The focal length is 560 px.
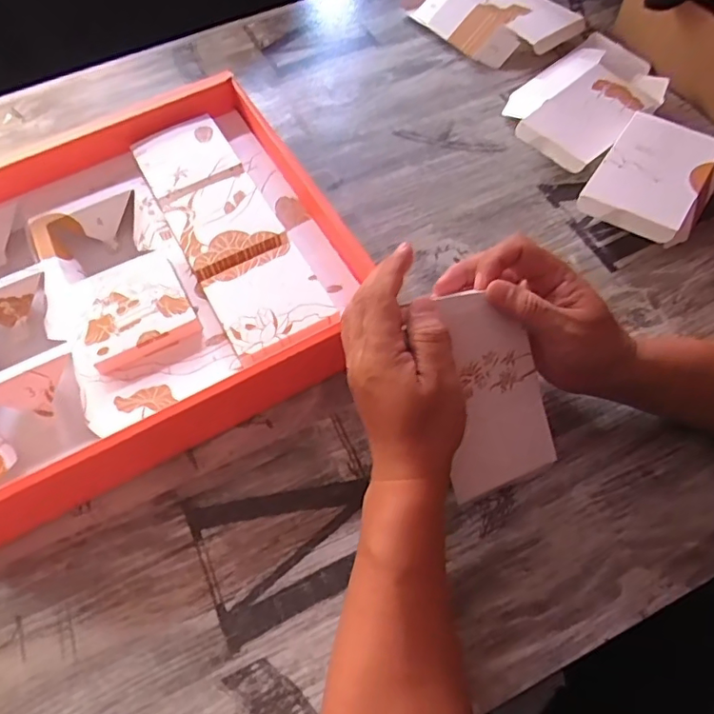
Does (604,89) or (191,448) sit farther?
(604,89)

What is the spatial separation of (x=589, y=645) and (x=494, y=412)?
0.540 feet

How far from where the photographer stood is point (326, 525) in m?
0.415

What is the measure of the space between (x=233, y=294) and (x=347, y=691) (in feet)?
0.956

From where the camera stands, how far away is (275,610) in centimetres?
39.1

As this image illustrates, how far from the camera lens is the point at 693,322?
0.488 m

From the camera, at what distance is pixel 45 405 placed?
0.459 m

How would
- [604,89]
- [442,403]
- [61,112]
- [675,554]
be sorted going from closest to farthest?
[442,403]
[675,554]
[604,89]
[61,112]

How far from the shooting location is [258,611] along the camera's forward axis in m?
0.391

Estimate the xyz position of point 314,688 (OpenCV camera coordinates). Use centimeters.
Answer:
(-2.8, 21.7, 36.6)

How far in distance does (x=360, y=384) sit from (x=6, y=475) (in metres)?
0.285

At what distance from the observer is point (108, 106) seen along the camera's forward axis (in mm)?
674

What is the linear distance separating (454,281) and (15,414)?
0.364 m

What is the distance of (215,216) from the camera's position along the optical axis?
493 millimetres

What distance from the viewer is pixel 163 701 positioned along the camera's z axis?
1.204 ft

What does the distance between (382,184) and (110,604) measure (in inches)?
17.66

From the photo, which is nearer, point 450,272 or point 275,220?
point 450,272

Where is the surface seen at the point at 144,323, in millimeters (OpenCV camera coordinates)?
(-169, -27, 446)

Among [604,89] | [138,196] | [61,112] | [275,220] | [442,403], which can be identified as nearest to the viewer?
[442,403]

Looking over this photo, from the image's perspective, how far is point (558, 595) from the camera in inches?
15.23

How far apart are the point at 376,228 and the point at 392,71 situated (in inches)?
9.45

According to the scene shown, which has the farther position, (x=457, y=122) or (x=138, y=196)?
(x=457, y=122)

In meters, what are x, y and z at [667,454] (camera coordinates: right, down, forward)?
(0.238, 0.075, 0.430)
